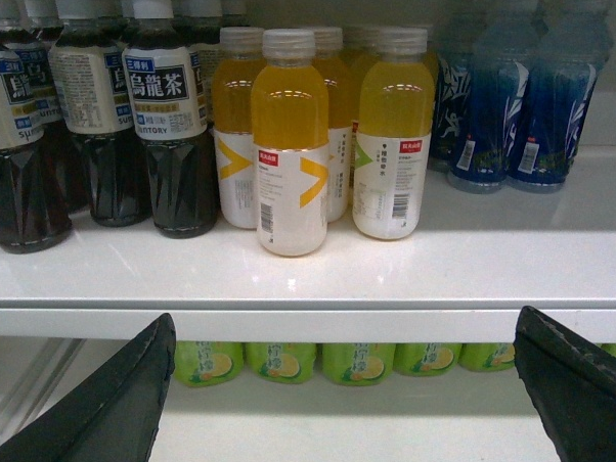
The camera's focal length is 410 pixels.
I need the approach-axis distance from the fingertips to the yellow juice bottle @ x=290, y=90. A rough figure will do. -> 24 centimetres
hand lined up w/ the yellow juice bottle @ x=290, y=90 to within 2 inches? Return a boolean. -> true
